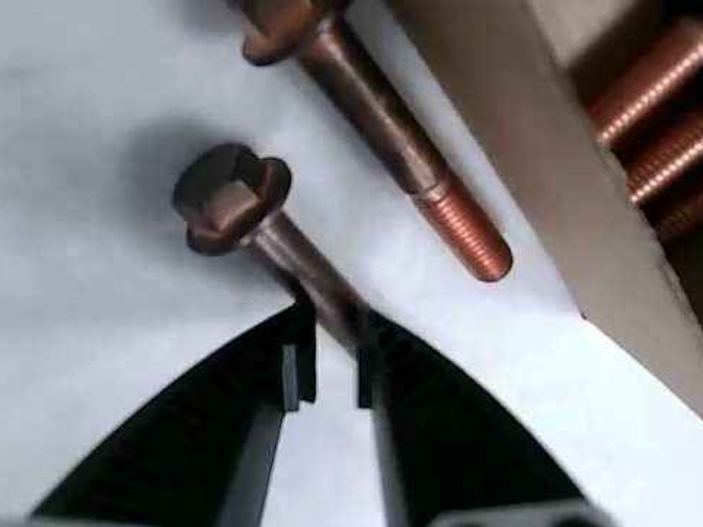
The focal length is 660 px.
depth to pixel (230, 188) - 103 millimeters
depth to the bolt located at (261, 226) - 108 millimeters
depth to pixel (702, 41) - 121 millimeters
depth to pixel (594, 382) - 173 millimeters
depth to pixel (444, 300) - 149 millimeters
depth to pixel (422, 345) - 117 millimeters
